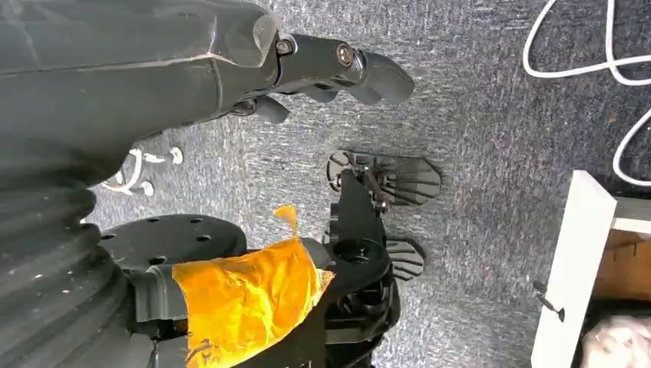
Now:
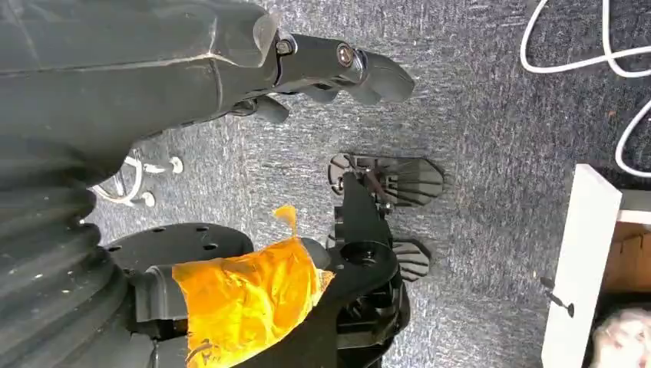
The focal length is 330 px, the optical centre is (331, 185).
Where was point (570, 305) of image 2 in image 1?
[561, 310]
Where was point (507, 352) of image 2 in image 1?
[497, 353]
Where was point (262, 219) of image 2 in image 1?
[260, 213]
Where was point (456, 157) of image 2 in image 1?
[455, 158]
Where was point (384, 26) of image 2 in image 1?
[389, 24]
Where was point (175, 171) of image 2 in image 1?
[175, 161]
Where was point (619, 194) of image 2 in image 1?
[615, 202]
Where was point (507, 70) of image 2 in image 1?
[509, 74]
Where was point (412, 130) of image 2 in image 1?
[412, 130]
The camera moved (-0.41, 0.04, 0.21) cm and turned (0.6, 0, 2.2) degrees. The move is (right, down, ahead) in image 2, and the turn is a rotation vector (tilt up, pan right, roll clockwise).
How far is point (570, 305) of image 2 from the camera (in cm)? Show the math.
Same point in image 1: (561, 310)
Lens distortion: small
With the camera's turn undone = (561, 310) rotated by (-0.6, 0, -2.2) degrees = (567, 305)
Shift in x = 567 - 570 = -3 px, too small to triangulate
Depth ≈ 51.6 cm
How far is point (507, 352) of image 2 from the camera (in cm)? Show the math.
Same point in image 1: (497, 353)
Lens distortion: small
With the camera's turn undone = (497, 353) rotated by (-0.6, 0, -2.2) degrees = (504, 351)
Shift in x = 504 - 507 = -3 px, too small to triangulate
Depth ≈ 70.3 cm
